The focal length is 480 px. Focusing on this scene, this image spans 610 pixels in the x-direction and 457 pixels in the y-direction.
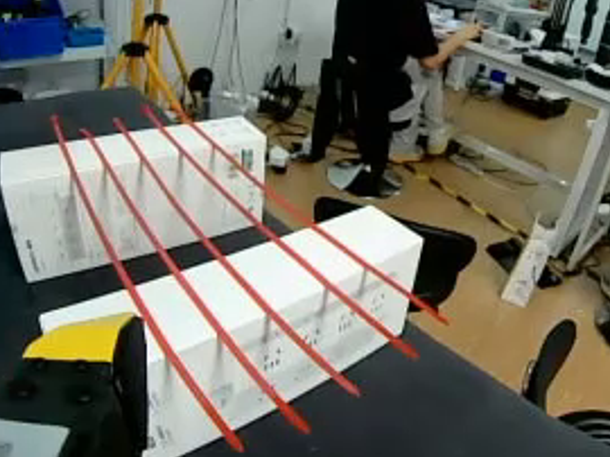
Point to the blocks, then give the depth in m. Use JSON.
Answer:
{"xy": [231, 326], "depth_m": 0.278}

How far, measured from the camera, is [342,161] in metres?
2.355

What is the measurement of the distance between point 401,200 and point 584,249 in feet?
2.847

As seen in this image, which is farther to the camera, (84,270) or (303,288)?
(84,270)

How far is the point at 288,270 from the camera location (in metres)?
0.325

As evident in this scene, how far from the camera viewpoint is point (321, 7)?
2.999m

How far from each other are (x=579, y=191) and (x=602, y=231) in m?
0.450

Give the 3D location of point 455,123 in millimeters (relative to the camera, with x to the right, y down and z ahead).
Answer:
(1056, -732, 3178)

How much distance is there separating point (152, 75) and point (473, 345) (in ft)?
5.356

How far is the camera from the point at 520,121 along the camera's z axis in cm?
334.9

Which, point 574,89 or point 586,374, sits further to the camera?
point 574,89

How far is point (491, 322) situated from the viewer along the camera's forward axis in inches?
60.96

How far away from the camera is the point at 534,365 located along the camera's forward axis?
623 mm

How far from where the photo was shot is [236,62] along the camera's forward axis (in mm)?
2831

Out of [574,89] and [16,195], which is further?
[574,89]

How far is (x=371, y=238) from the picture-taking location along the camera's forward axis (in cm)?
36.3

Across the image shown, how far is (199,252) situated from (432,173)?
2.092 metres

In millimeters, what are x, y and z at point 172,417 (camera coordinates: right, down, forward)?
(-88, 122, 279)
